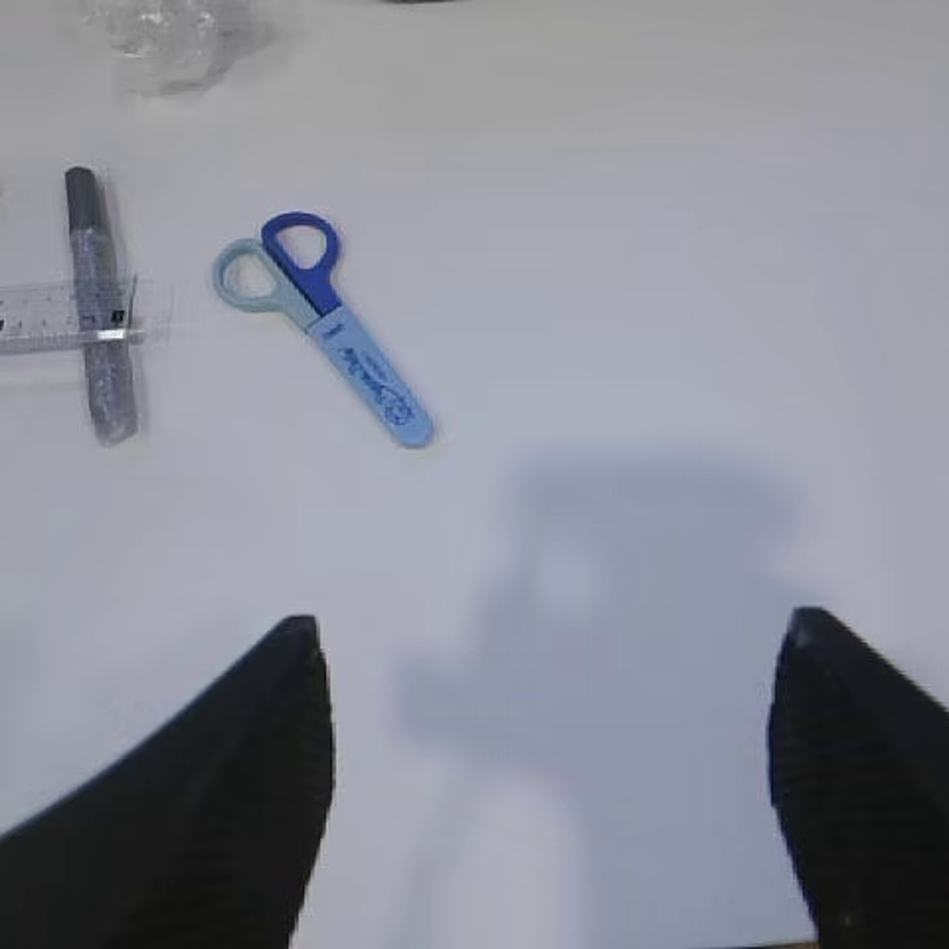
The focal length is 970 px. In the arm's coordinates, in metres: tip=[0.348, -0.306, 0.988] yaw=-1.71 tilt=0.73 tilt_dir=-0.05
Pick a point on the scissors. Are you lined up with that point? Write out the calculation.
Scissors: at (303, 295)
Spot straight below the gripper: (587, 701)
Gap right in the image ≈ -0.111 m
Gap up in the image ≈ 0.160 m
Image right, in the arm's axes = (cos(yaw), sin(yaw)) = (cos(-1.71), sin(-1.71)) = (-0.139, -0.990)
Image up, in the arm's axes = (-sin(yaw), cos(yaw)) = (0.990, -0.139)
Move = gap right * image right + gap up * image up = -0.111 * (-0.139, -0.990) + 0.160 * (0.990, -0.139) = (0.174, 0.088) m
New position = tip + move = (0.348, -0.306) + (0.174, 0.088) = (0.522, -0.218) m
Distance to move = sqrt(0.174^2 + 0.088^2) = 0.195 m
Lined up (within 0.02 m)? 0.195 >= 0.02, so no
